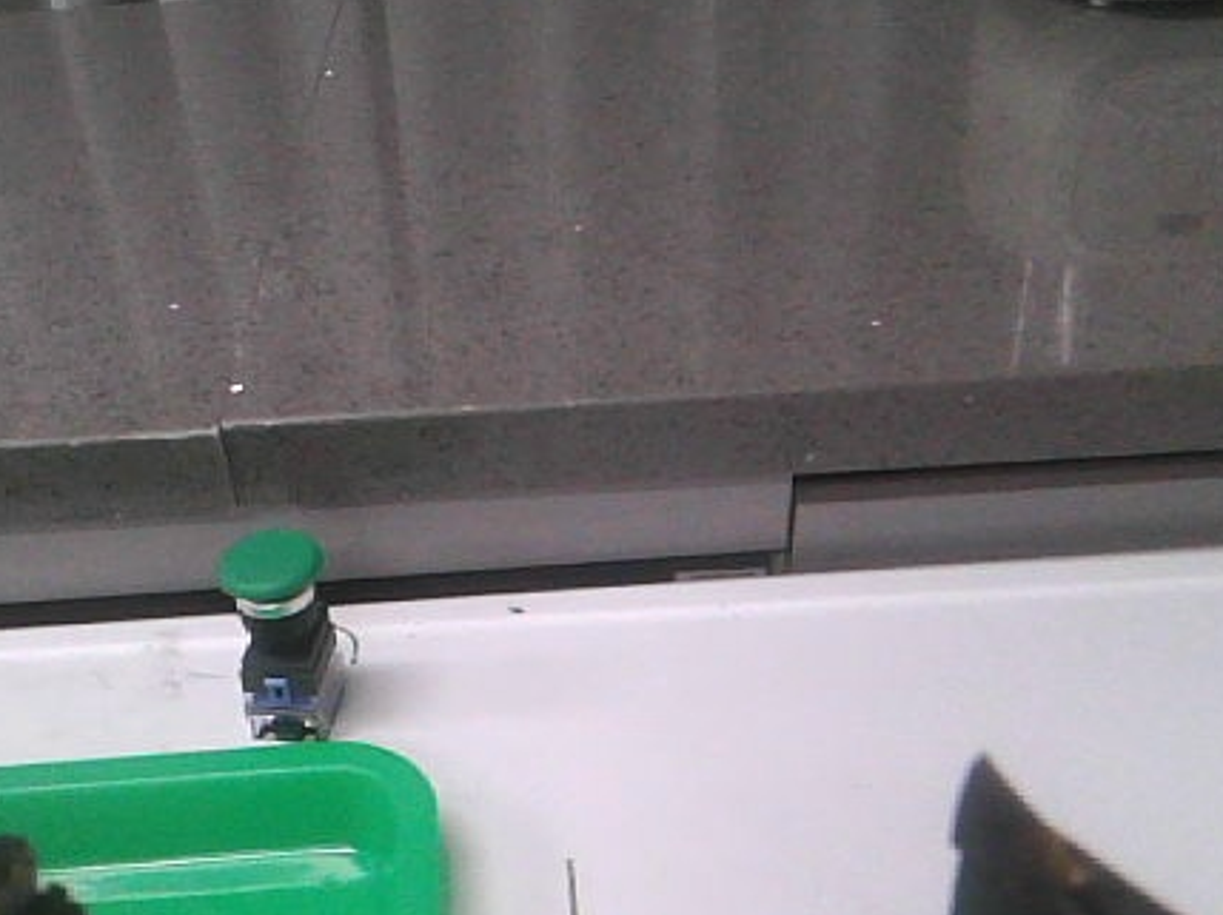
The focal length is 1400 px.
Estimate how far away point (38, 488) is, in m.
0.549
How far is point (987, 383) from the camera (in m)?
0.530
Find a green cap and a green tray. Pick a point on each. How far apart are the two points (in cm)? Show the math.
Green cap: at (266, 568), depth ≈ 49.6 cm
Green tray: at (260, 887), depth ≈ 46.6 cm
Gap across the image ≈ 10.5 cm
Depth gap = 49.6 − 46.6 = 3.0 cm
Distance = √(gap across the image² + depth gap²) = √(10.5² + 3.0²) = 10.9 cm
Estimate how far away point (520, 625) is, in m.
0.572
